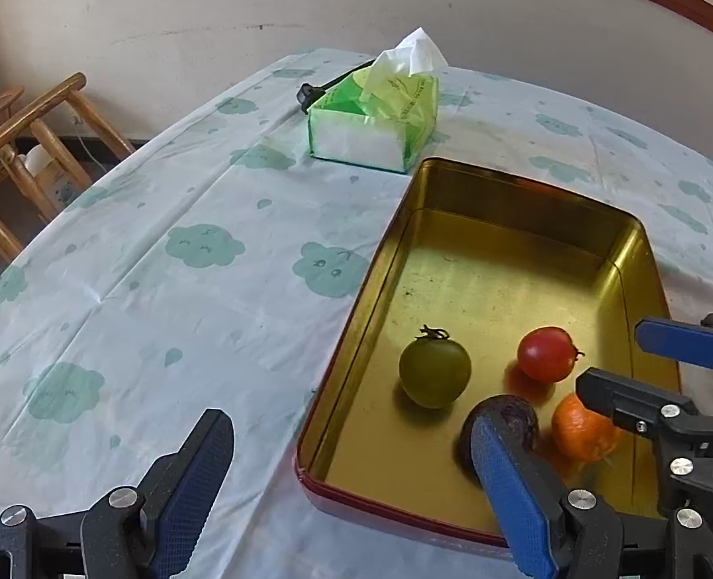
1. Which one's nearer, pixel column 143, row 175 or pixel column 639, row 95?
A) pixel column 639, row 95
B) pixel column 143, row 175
B
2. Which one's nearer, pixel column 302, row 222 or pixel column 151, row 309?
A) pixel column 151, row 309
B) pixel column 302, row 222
A
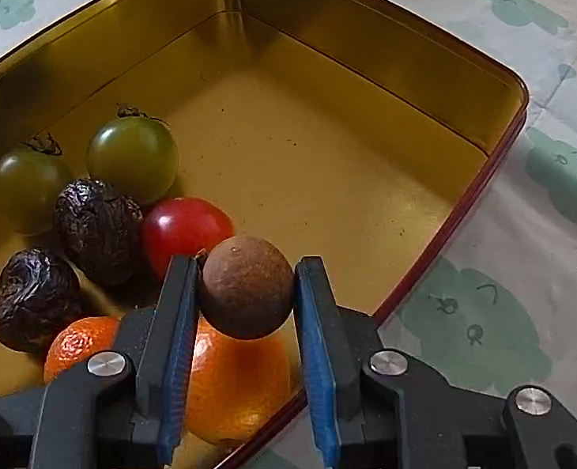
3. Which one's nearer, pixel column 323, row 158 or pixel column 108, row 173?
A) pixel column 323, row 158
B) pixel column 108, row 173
B
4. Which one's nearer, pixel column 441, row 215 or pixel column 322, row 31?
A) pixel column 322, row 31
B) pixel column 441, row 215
B
